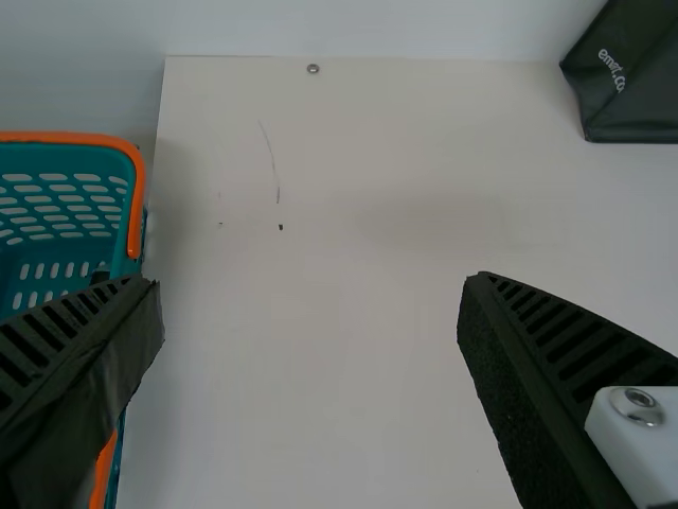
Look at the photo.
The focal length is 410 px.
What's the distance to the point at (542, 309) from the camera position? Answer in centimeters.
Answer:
Approx. 9.3 centimeters
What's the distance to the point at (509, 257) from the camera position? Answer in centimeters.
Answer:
Approx. 41.4 centimeters
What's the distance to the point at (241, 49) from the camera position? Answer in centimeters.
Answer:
Approx. 47.7 centimeters
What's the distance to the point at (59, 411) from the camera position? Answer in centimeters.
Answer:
Approx. 6.9 centimeters
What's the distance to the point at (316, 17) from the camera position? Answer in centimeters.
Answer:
Approx. 44.8 centimeters
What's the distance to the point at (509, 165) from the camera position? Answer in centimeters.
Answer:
Approx. 45.7 centimeters
